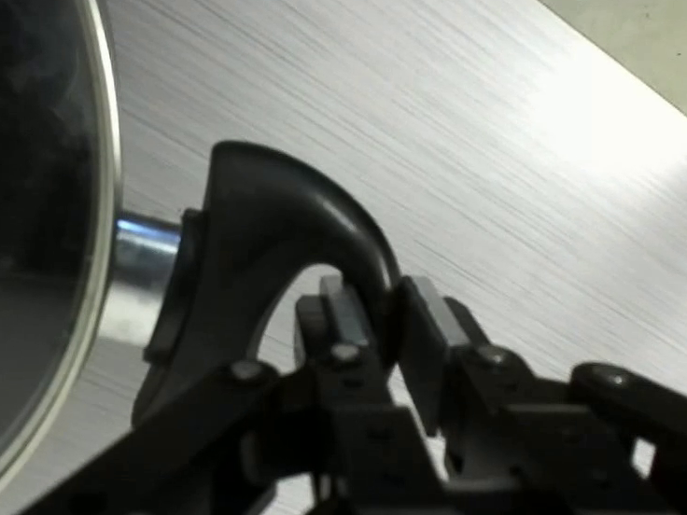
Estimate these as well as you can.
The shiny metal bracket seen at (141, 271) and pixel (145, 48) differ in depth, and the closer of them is the shiny metal bracket seen at (141, 271).
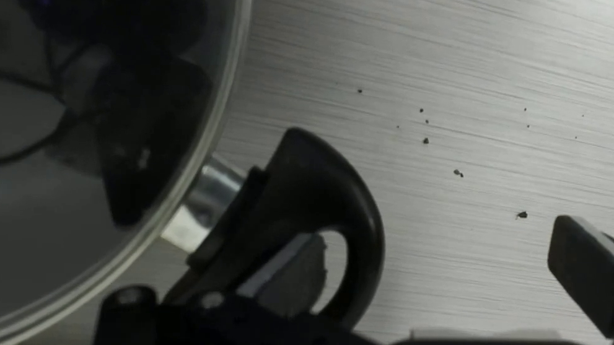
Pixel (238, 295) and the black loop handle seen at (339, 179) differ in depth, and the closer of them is pixel (238, 295).
